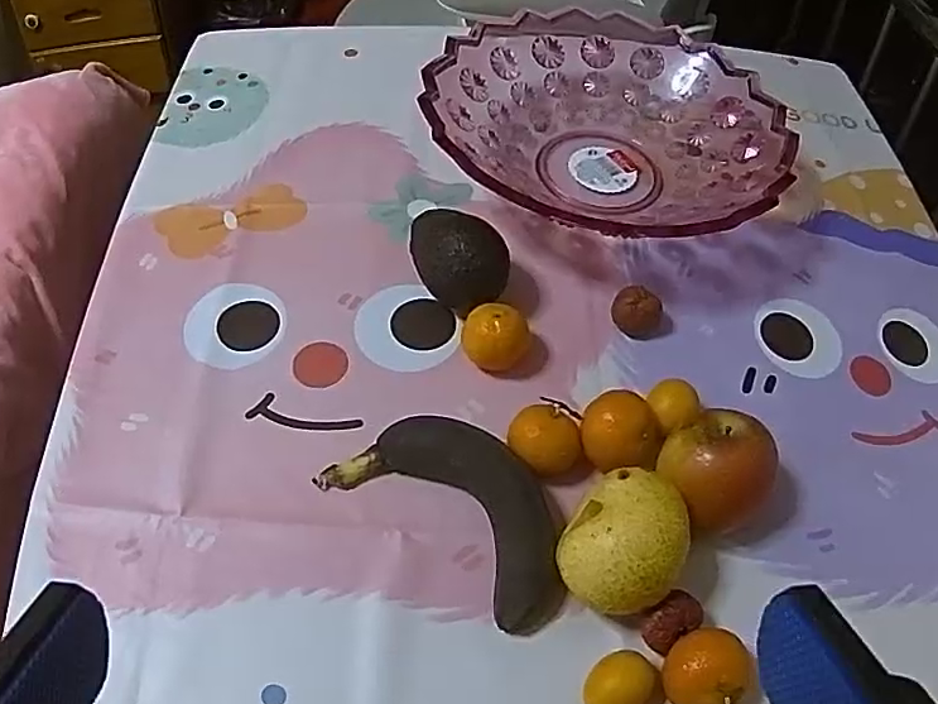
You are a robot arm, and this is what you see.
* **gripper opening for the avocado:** 5.5 centimeters
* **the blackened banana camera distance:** 40.9 centimeters
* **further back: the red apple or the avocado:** the avocado
